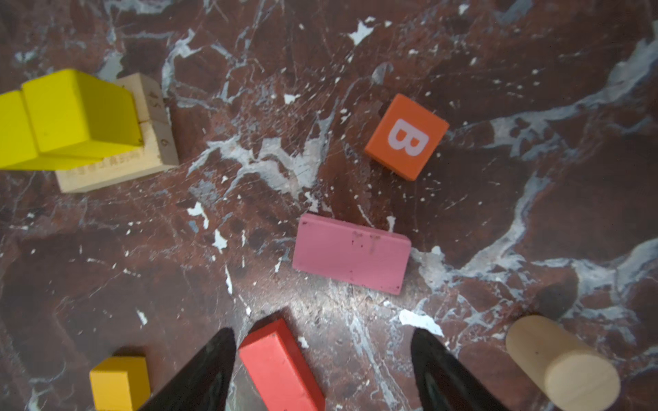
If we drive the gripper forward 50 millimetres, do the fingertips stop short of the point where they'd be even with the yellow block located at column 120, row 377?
nope
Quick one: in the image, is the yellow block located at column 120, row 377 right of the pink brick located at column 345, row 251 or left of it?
left
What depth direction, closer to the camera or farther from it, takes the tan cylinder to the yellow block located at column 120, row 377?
farther
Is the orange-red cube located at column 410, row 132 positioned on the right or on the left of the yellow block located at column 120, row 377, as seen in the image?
right
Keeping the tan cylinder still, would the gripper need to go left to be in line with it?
nope
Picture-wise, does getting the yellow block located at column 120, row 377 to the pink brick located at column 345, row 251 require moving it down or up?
up
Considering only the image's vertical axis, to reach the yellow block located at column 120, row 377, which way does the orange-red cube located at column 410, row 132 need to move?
down
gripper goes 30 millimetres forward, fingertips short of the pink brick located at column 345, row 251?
yep
